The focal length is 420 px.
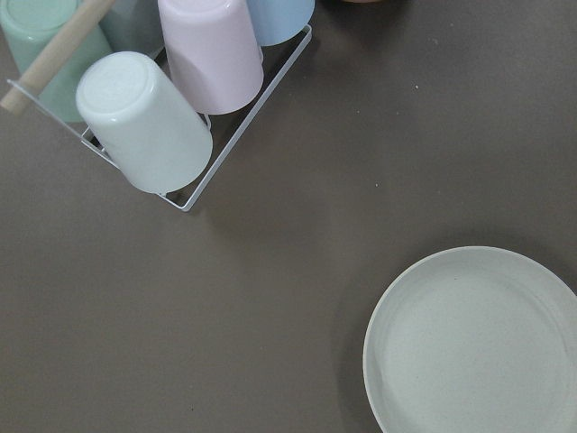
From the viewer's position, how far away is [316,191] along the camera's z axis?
40.6 cm

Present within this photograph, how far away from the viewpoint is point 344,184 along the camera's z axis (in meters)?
0.406

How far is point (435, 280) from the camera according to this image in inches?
14.89

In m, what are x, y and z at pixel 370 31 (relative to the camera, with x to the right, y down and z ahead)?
(0.085, -0.195, 0.436)

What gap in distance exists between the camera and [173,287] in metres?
0.394

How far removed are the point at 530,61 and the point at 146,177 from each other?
38.8cm

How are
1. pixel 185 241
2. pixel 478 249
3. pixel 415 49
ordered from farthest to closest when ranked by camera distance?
1. pixel 415 49
2. pixel 185 241
3. pixel 478 249

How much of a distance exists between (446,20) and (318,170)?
0.210 m

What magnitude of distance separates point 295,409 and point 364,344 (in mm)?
86

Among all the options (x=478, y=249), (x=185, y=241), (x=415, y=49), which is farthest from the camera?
(x=415, y=49)

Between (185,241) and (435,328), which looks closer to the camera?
(435,328)

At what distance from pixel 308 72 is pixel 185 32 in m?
0.181

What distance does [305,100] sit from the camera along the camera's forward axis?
42.4 centimetres

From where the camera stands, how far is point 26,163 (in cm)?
42.4

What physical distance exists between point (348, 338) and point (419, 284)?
8.0 cm

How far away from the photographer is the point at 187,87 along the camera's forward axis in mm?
314

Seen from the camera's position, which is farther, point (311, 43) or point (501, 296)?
point (311, 43)

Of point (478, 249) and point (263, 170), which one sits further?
point (263, 170)

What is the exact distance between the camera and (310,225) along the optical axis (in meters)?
0.400

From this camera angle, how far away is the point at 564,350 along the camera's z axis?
0.361 meters

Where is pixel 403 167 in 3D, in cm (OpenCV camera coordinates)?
(11.1, -5.0, 40.7)

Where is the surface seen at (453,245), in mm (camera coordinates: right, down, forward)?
(154, 25, 391)

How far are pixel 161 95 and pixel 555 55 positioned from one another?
393mm
